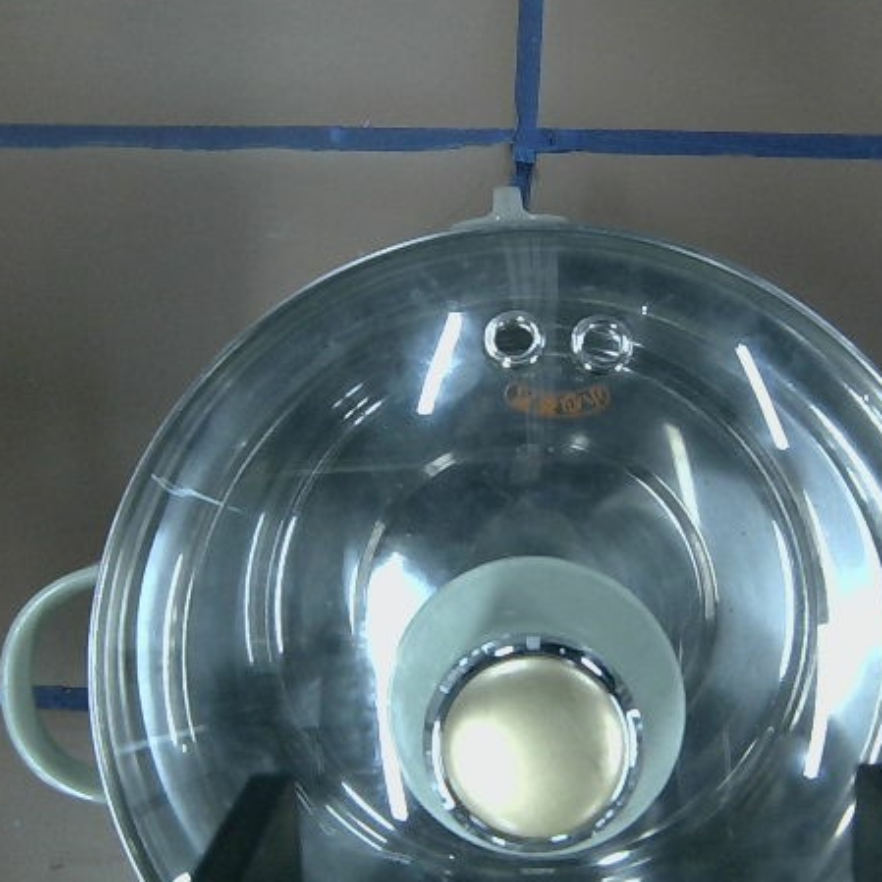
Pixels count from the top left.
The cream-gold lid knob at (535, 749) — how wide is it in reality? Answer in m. 0.037 m
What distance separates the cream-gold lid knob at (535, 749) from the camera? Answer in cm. 18.3 cm
